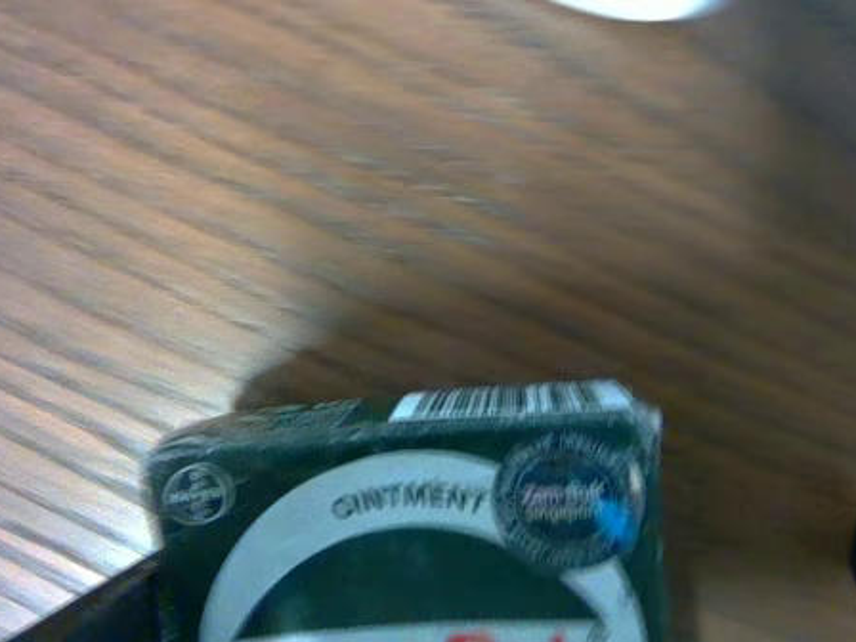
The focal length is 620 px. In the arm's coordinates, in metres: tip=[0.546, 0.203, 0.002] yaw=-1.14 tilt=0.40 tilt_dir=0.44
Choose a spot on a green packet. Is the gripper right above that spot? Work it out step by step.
Green packet: pixel (413, 535)
Going straight down, the gripper lands at: (518, 569)
Gap right in the picture: about -0.012 m
Gap up in the picture: about 0.013 m
Picture right, in the arm's axes = (cos(yaw), sin(yaw)) = (cos(-1.14), sin(-1.14)) = (0.418, -0.909)
Picture up, in the arm's axes = (-sin(yaw), cos(yaw)) = (0.909, 0.418)
Move = gap right * picture right + gap up * picture up = -0.012 * (0.418, -0.909) + 0.013 * (0.909, 0.418) = (0.007, 0.016) m
Goal = tip + move = (0.546, 0.203) + (0.007, 0.016) = (0.553, 0.219) m
Length of the move = sqrt(0.007^2 + 0.016^2) = 0.017 m
Lined up (within 0.02 m)? 0.017 < 0.02, so yes
